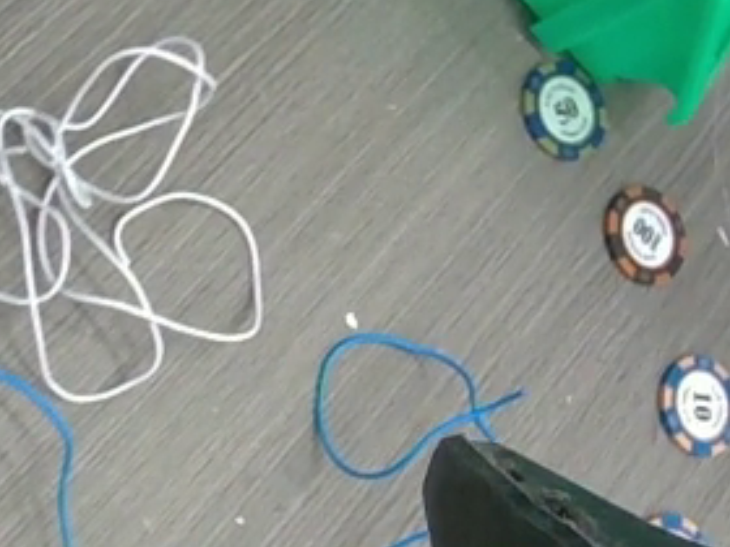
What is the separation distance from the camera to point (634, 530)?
4.35 inches

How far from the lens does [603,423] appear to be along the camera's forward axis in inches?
17.79

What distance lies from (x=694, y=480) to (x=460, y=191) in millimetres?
150

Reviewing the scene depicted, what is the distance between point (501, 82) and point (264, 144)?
0.363 feet

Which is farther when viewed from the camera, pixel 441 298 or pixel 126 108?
pixel 441 298

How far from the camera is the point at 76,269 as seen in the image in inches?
13.63

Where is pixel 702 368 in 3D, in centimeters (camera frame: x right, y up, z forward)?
(13.0, -3.8, 48.1)

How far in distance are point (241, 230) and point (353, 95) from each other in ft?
0.23

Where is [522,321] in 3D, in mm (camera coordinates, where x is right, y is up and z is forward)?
(56, -18, 440)

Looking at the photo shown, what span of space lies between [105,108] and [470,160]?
0.479 ft

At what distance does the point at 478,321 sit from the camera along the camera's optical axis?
0.43 metres

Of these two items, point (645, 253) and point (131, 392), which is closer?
point (131, 392)

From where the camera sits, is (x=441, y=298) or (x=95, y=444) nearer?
(x=95, y=444)

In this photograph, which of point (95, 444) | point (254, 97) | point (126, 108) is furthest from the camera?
point (254, 97)

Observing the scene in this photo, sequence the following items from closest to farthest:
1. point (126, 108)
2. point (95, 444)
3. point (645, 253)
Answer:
1. point (95, 444)
2. point (126, 108)
3. point (645, 253)

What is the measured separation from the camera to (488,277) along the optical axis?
435 millimetres

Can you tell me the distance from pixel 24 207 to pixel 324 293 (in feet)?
0.36

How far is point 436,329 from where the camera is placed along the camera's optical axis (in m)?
0.42

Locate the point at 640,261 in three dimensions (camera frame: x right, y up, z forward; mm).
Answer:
(104, 4, 473)

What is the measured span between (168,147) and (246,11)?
6.1 cm

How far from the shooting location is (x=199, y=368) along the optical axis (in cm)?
36.3

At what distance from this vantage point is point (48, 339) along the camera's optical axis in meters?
0.34

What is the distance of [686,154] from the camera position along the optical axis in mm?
503
